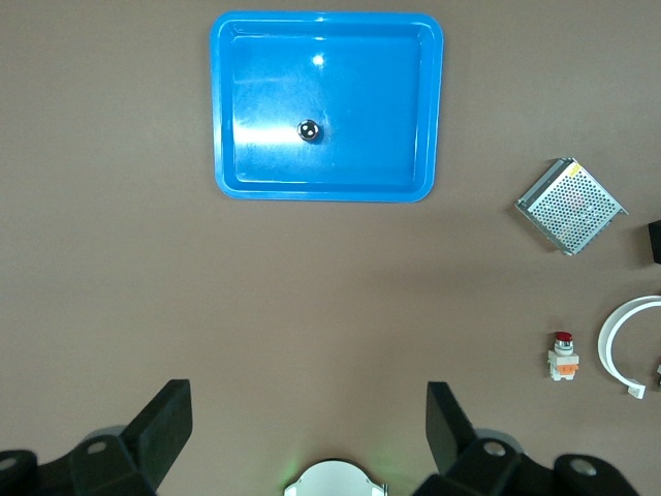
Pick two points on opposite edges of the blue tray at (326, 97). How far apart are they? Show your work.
Physical size ≈ 33.3 cm
Opposite edges: (213, 105), (438, 108)
Apparent size = sqrt((438 - 213)^2 + (108 - 105)^2) = 225 px
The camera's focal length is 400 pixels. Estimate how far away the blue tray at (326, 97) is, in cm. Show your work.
Distance from the camera = focal length * physical size / apparent size = 400 * 33.3 / 225 = 59.2 cm
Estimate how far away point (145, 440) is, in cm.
11.6
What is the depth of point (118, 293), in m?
0.68
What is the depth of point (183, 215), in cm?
65.1
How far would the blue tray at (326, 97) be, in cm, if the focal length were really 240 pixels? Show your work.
Distance from the camera = focal length * physical size / apparent size = 240 * 33.3 / 225 = 35.5 cm
